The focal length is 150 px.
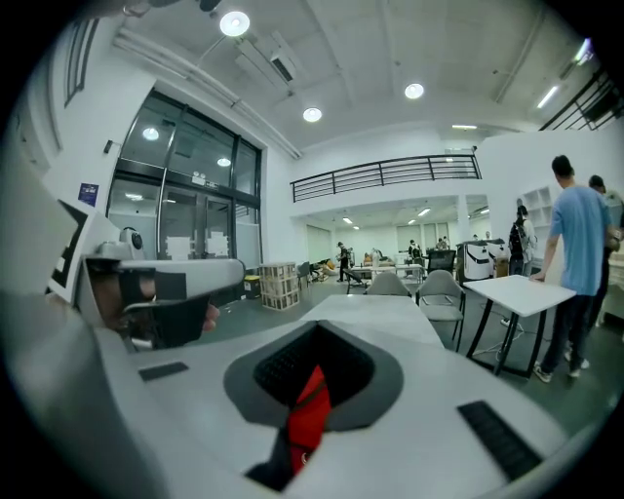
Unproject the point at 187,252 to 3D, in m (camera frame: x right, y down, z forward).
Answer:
(-2.471, 0.078, 2.306)

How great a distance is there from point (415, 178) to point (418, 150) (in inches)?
36.86

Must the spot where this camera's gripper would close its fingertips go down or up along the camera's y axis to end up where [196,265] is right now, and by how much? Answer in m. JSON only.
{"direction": "up", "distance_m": 0.041}

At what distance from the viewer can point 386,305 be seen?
87.8cm

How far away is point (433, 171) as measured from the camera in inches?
124.25

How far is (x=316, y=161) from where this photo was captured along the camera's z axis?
15.012ft

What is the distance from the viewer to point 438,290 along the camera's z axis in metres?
1.29

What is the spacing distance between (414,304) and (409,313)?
15.0 centimetres

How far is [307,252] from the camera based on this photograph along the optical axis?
5.47 metres

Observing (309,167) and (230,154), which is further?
(309,167)

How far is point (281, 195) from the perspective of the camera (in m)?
4.41

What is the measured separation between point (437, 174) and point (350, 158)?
2.57 meters

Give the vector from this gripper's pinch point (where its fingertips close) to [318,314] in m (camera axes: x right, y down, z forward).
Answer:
(0.018, 0.339, 0.733)

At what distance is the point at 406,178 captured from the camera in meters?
3.48

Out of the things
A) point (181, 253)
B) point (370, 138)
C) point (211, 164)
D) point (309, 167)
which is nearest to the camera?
point (181, 253)

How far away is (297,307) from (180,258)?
2453mm

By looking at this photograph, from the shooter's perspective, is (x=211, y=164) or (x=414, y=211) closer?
(x=211, y=164)

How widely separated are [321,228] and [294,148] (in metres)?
3.18

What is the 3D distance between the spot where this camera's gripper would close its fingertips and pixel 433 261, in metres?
2.73

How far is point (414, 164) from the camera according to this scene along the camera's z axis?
10.975 ft

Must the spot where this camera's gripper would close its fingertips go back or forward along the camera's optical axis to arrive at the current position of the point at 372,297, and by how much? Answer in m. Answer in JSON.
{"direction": "forward", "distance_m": 0.952}

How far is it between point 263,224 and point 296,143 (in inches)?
121.28

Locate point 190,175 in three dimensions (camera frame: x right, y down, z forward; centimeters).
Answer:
(-252.5, -146.5, 225.1)

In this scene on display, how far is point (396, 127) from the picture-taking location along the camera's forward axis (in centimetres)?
342.0

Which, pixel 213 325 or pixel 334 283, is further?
pixel 334 283

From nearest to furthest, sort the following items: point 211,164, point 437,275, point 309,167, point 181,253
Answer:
1. point 437,275
2. point 181,253
3. point 211,164
4. point 309,167

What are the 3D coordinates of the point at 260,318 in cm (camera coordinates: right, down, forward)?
(-96.5, 120.4, 233.3)
